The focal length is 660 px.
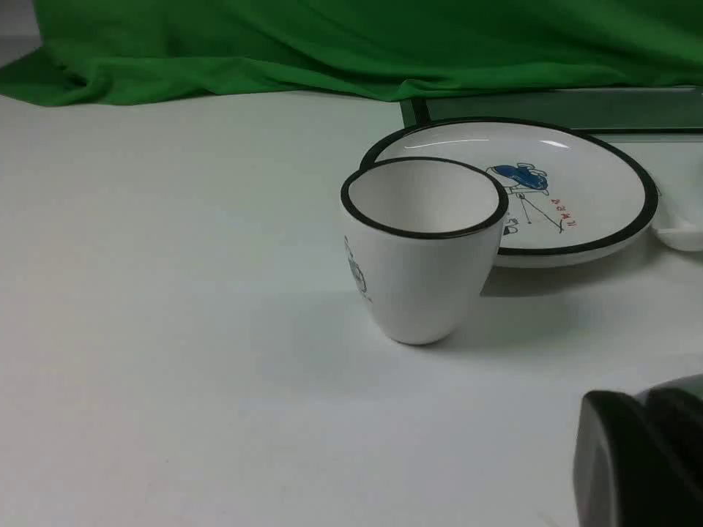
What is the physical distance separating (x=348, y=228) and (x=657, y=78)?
0.459 metres

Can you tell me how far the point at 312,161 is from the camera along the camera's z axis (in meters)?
0.489

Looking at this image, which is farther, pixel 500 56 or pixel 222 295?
pixel 500 56

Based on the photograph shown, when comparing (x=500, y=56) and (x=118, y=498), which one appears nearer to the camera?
(x=118, y=498)

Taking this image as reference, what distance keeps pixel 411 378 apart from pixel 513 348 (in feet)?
0.184

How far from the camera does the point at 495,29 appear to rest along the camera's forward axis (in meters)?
0.581

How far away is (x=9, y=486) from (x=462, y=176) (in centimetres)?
23.3

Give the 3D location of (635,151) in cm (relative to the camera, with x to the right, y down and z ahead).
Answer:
(21.9, -8.7, 50.5)

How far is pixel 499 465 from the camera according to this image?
0.267m

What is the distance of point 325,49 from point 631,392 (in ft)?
1.342

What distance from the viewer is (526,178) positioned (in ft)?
1.499

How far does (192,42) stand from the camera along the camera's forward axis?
59.9cm

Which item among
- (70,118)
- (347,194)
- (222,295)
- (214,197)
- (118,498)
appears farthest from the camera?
(70,118)

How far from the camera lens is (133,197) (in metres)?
0.442

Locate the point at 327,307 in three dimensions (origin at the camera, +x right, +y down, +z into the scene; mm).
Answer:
(-13, 23, 350)

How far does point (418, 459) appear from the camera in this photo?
270 millimetres

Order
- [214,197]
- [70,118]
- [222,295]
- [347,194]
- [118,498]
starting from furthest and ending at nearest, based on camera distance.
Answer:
[70,118] → [214,197] → [222,295] → [347,194] → [118,498]

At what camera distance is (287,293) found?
0.361 meters

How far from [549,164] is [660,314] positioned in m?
0.161

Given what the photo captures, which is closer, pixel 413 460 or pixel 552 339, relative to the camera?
pixel 413 460

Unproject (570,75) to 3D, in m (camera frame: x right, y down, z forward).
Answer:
(0.197, -0.170, 0.590)

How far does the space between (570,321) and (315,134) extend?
270 mm

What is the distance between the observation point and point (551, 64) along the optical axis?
0.590m
